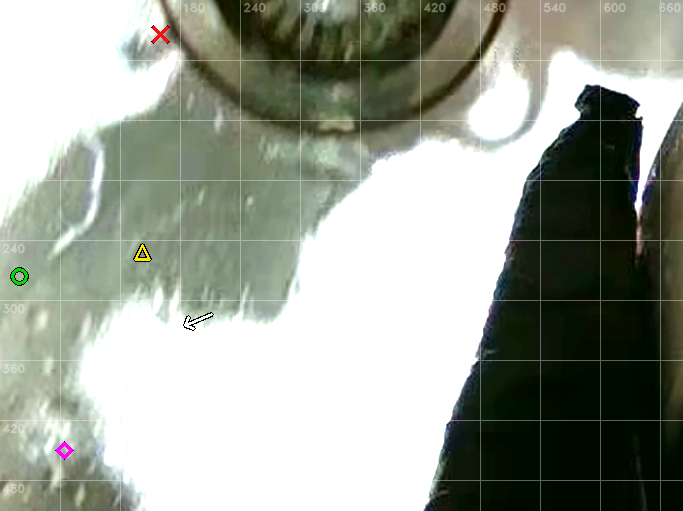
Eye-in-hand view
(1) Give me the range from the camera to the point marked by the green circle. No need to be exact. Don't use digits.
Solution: Seventeen inches.
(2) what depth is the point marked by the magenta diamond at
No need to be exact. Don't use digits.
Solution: Seventeen inches.
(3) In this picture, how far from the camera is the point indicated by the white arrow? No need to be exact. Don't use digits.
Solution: Seventeen inches.
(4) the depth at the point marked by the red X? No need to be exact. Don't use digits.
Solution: Sixteen inches.
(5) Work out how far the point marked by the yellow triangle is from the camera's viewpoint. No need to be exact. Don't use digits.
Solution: Seventeen inches.
